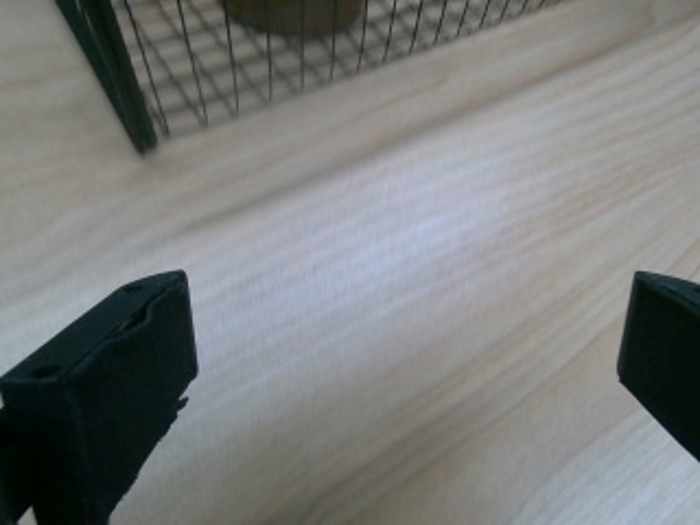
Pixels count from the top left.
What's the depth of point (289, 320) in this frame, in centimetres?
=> roughly 14.3 cm
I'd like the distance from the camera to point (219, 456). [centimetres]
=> roughly 12.3 cm
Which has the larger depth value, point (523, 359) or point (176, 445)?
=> point (523, 359)
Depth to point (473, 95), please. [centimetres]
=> roughly 19.7 cm
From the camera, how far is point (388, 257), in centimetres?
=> roughly 15.6 cm
